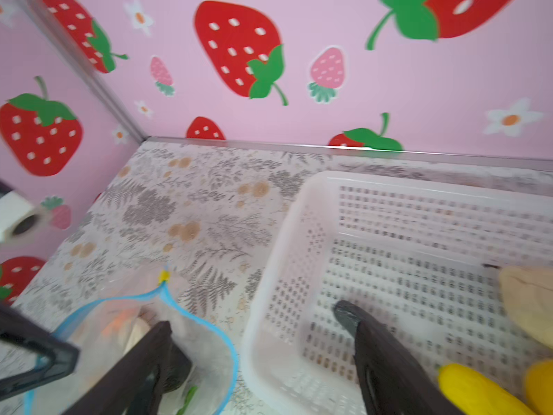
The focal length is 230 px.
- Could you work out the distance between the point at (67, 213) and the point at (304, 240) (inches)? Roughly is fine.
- Roughly 28 inches.
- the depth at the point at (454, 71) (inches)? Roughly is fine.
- 14 inches from the camera.
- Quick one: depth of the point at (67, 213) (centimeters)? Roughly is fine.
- It's 63 centimeters away.
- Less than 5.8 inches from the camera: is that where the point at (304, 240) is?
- no
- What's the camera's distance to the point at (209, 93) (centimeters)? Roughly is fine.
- Close to 55 centimeters.
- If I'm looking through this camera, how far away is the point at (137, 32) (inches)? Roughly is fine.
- 19 inches, roughly.
